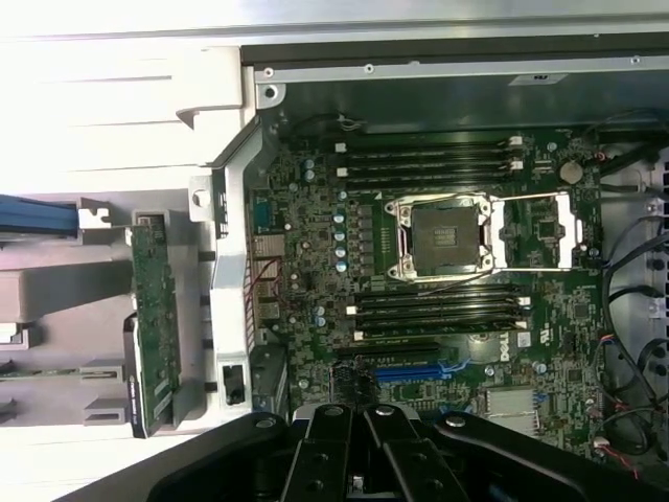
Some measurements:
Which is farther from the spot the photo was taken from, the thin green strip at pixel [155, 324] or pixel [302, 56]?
The thin green strip at pixel [155, 324].

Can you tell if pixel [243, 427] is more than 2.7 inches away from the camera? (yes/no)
Yes.

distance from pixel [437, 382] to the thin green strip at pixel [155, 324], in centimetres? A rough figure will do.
It comes to 24 centimetres.

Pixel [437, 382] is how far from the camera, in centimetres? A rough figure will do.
Approximately 36 centimetres.

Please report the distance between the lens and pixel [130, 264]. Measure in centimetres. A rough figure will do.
Roughly 37 centimetres.

